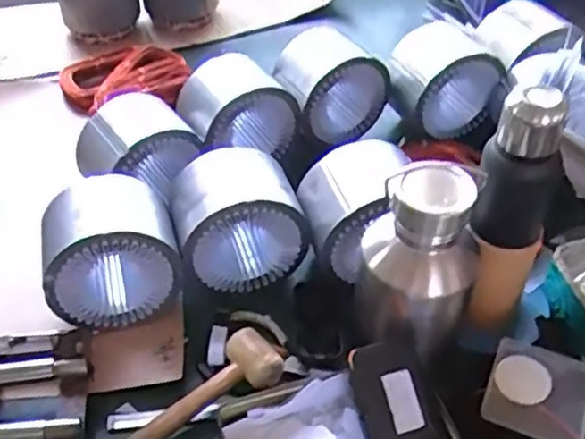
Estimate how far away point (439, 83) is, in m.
0.985
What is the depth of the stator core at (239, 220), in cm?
82.5
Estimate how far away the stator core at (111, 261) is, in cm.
78.8
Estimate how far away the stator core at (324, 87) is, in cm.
104.9
